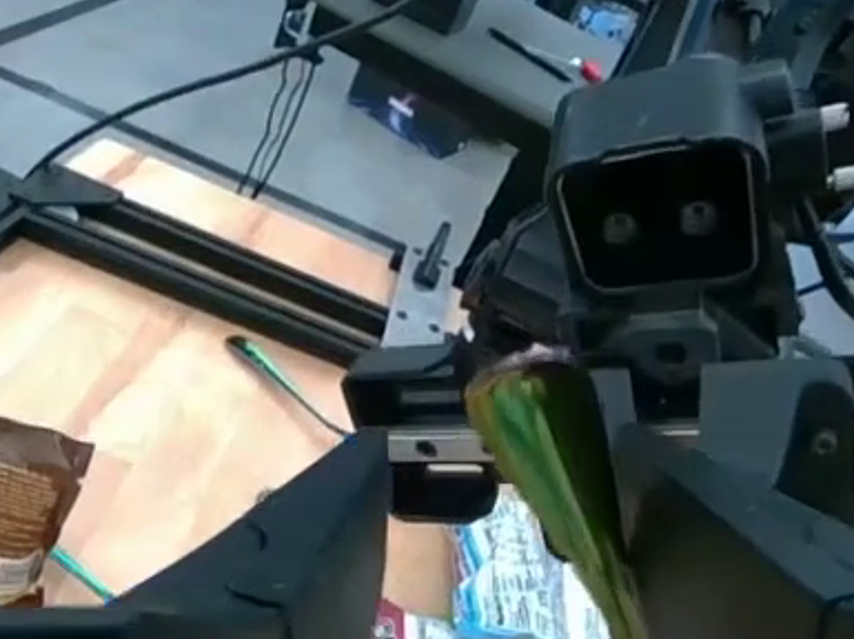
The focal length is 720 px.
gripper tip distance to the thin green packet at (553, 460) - 0.014 m
